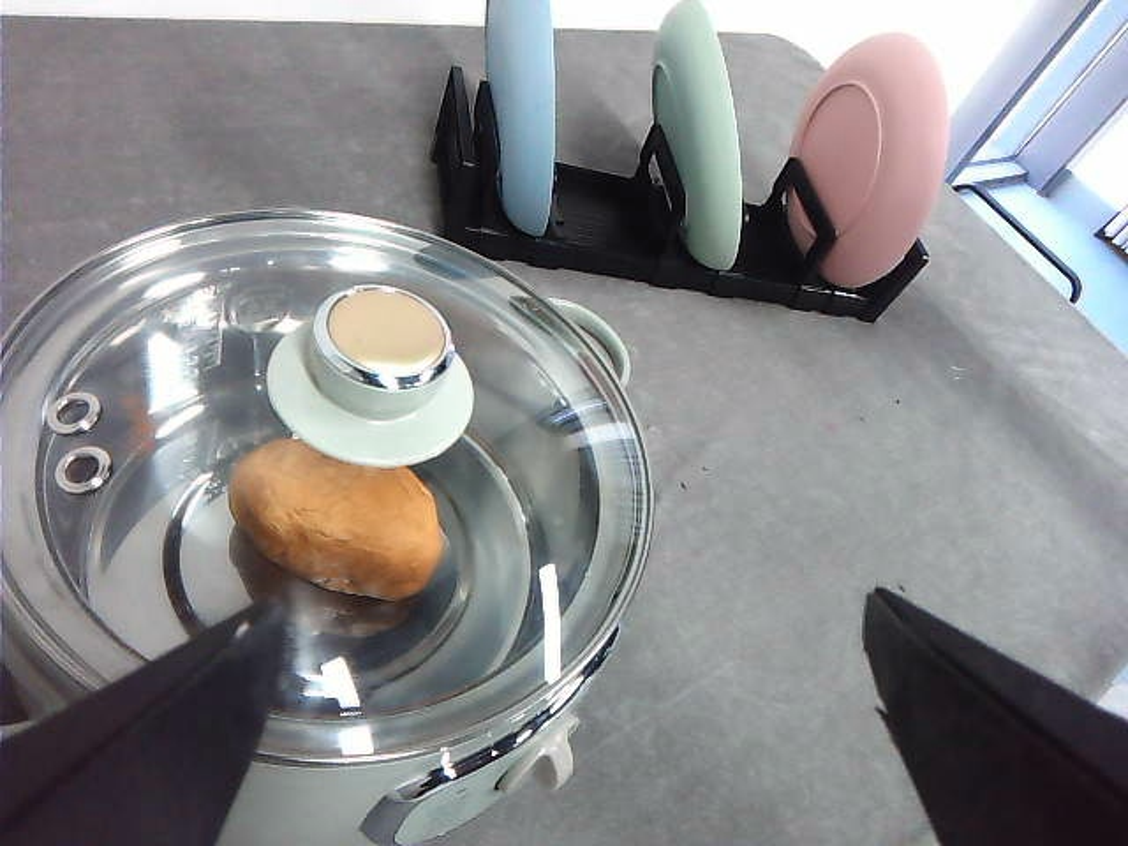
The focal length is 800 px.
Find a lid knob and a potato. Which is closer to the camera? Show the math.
Lid knob: at (371, 383), depth ≈ 25.9 cm
Potato: at (349, 527), depth ≈ 32.7 cm
Comparison: 25.9 < 32.7
Answer: lid knob
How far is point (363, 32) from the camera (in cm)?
75.3
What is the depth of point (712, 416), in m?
0.593
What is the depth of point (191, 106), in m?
0.604
